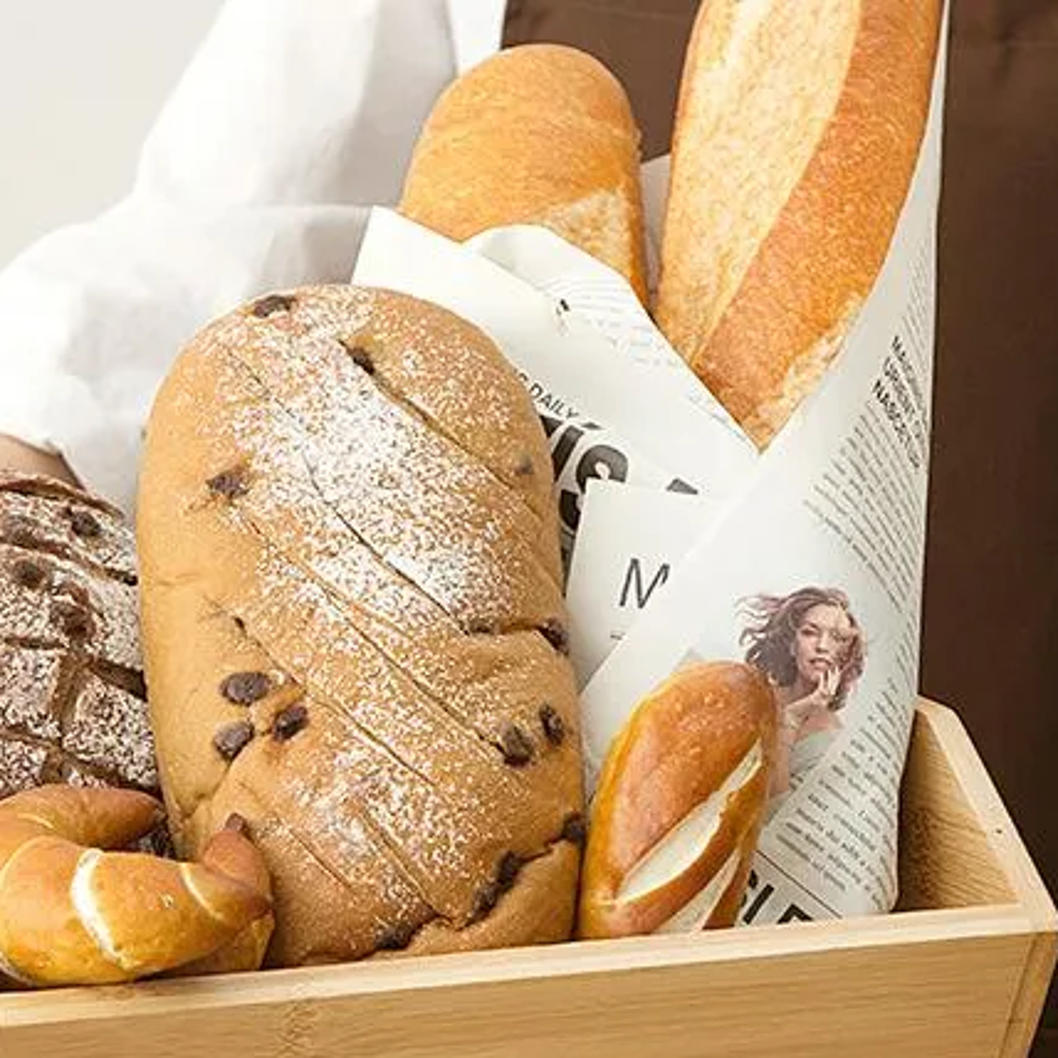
Operator: Tell me how far it is between the upper bamboo tray at [357, 1014] and the newspaper at [732, 525]. Answer in centimeters.
Robot: 21 cm
Operator: depth of the upper bamboo tray at [357, 1014]
Answer in centimeters.
Robot: 124 cm
